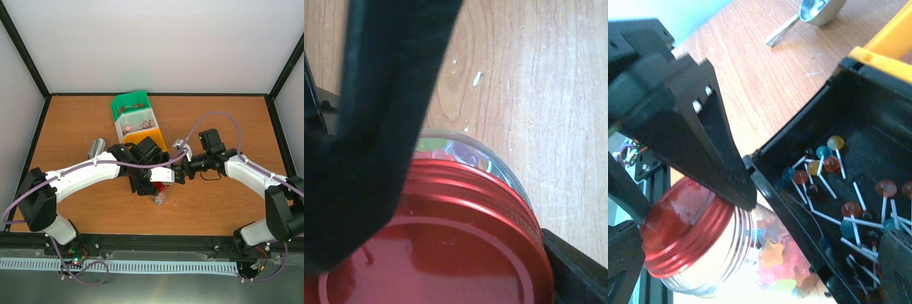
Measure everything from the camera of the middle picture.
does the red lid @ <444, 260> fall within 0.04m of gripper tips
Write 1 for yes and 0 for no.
1

